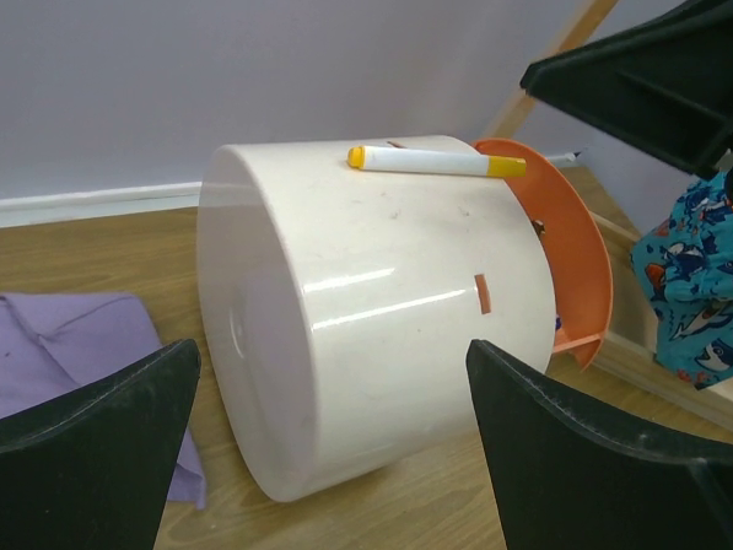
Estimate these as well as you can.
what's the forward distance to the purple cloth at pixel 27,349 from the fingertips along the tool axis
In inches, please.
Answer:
4.6 in
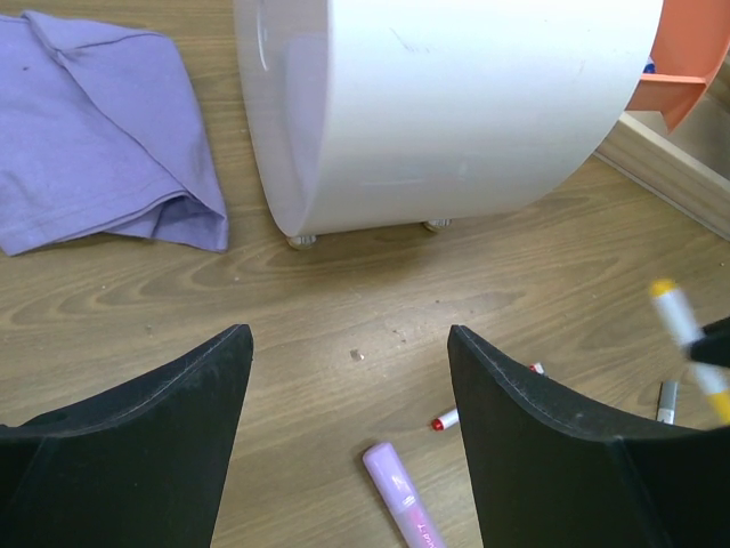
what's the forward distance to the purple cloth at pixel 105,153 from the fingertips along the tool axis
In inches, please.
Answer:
7.2 in
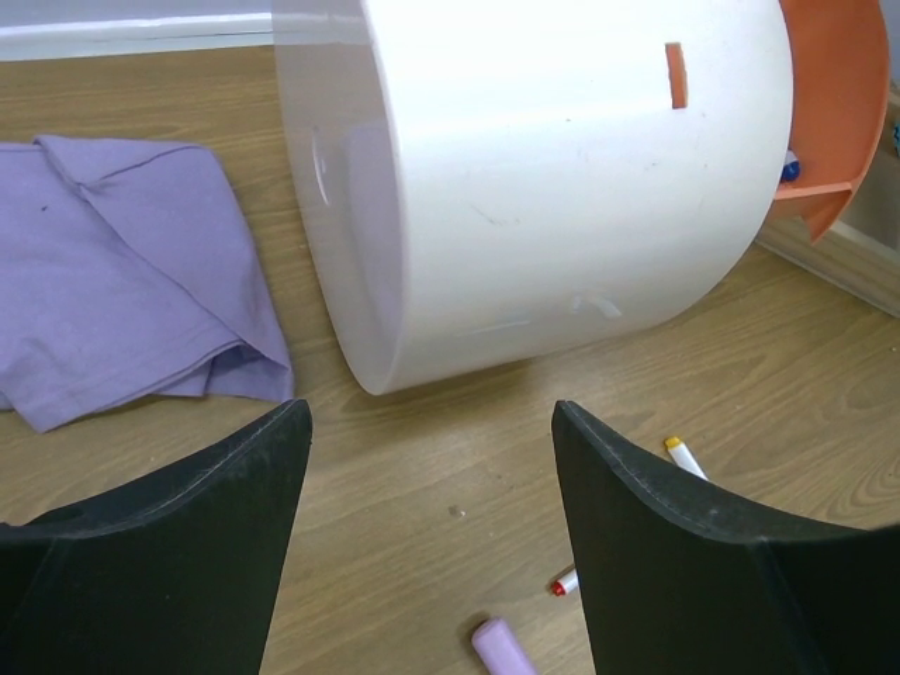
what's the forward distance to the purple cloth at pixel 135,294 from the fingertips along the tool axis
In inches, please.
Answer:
5.7 in
